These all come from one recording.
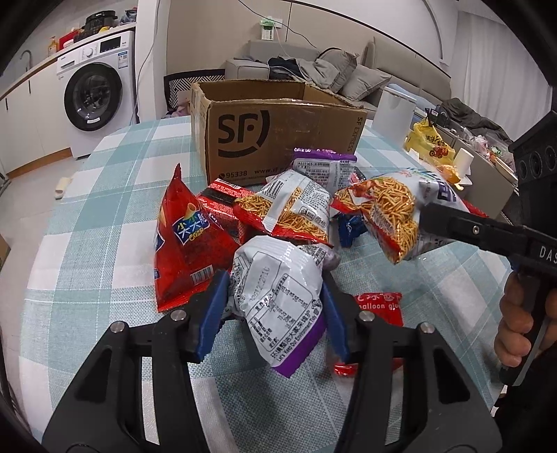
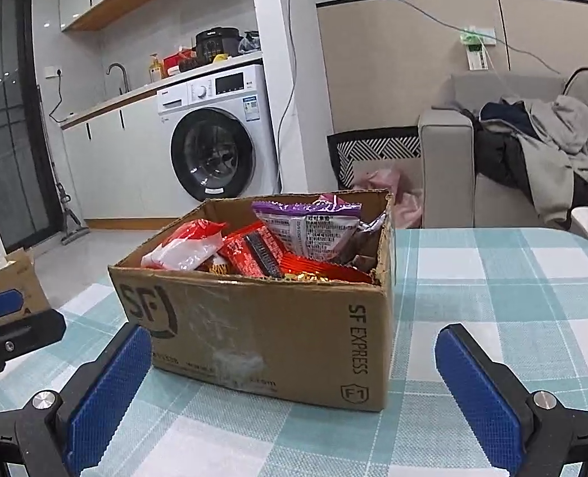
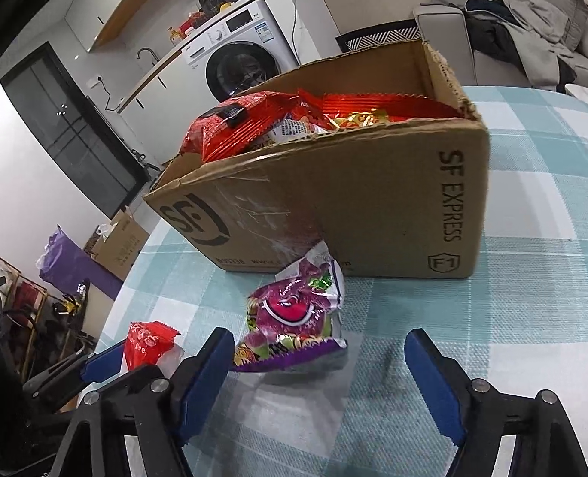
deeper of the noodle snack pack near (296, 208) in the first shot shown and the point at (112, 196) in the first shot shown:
The point at (112, 196) in the first shot shown.
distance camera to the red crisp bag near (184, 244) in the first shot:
17.3 cm.
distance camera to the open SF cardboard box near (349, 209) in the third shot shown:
12.1 cm.
